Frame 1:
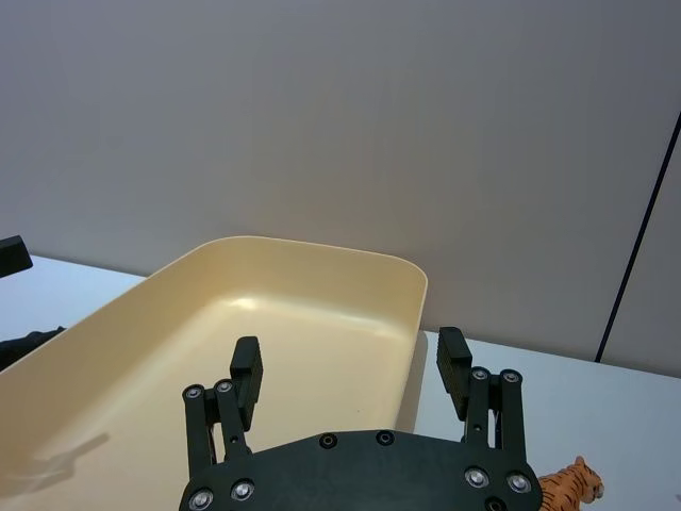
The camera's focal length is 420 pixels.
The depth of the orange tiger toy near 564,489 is 0.232 meters.
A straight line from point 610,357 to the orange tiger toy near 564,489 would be 0.222 meters long.
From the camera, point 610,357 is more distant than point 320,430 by 0.064 meters.
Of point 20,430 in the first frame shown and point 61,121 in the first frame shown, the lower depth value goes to point 20,430 in the first frame shown.
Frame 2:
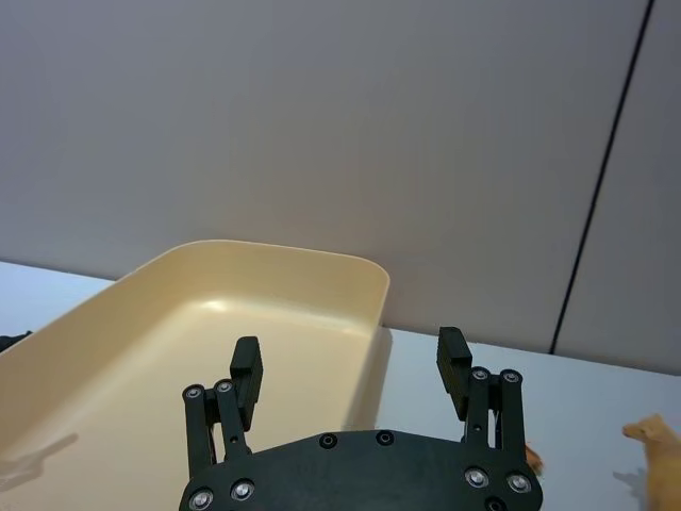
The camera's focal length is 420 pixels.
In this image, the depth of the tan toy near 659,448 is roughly 0.262 meters.
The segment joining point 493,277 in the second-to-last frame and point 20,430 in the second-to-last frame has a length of 0.401 meters.
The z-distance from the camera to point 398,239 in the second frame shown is 0.429 meters.
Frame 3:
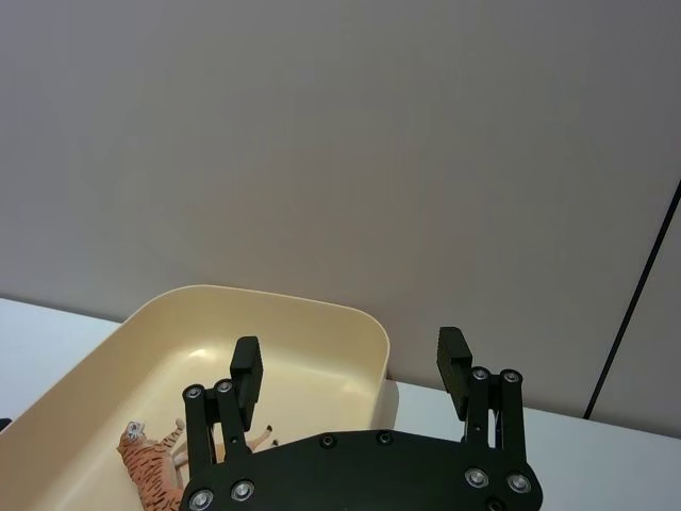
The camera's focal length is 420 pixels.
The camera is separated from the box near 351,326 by 0.380 meters.
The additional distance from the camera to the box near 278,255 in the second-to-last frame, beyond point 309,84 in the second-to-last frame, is 0.089 meters.
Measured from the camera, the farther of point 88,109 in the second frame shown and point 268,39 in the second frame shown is point 88,109 in the second frame shown.
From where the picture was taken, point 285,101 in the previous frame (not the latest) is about 0.397 meters away.
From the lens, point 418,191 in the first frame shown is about 0.393 meters away.
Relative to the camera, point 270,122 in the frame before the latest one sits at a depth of 0.410 meters.
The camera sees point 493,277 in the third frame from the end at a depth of 0.408 meters.
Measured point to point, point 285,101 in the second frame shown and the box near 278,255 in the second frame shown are 0.165 meters apart.
